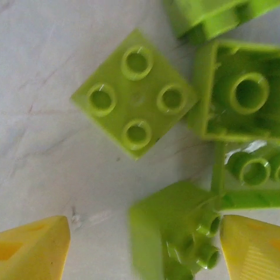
Looking at this photo, what's the depth of the longer lime brick located at (274, 171), in cm? Digits only. Answer: 9
Looking at this photo, what's the depth of the spot at pixel (22, 31), in cm? Digits only. Answer: 9
Looking at this photo, what's the depth of the upturned hollow lime brick located at (247, 93), in cm? Digits only. Answer: 8
Looking at this photo, what's the depth of the spot at pixel (66, 223), in cm? Digits only. Answer: 9
Looking at this photo, what's the depth of the spot at pixel (244, 34), in cm? Digits only. Answer: 9
